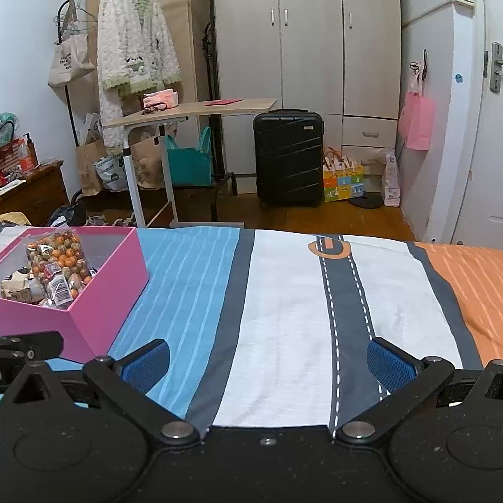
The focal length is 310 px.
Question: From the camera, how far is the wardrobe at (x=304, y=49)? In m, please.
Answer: Maybe 1.355 metres.

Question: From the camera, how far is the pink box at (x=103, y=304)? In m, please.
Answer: Maybe 0.381 metres.

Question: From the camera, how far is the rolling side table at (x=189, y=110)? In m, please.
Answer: Maybe 0.914 metres.

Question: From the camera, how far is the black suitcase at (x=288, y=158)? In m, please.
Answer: Maybe 1.554 metres.

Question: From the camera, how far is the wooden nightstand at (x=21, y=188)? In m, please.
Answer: Maybe 0.945 metres.

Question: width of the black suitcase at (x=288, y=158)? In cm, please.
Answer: Approximately 36.0 centimetres.

